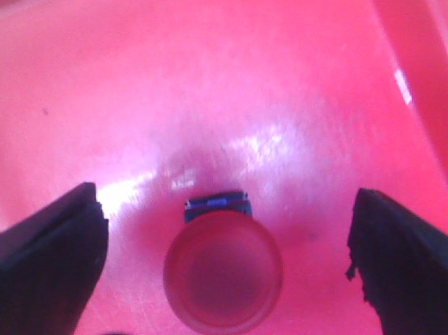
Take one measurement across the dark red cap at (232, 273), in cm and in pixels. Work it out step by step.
Actual size ≈ 3.7 cm
Edges: (164, 273), (281, 273)
Apparent size = 281 − 164 = 117 px
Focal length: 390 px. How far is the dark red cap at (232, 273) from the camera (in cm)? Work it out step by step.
Depth = focal length × actual size / apparent size = 390 × 3.7 / 117 = 12.3 cm
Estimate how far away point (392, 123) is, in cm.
20.8
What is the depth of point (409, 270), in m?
0.082
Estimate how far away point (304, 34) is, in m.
0.211
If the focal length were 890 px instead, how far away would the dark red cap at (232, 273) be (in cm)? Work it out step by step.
Depth = focal length × actual size / apparent size = 890 × 3.7 / 117 = 28.1 cm
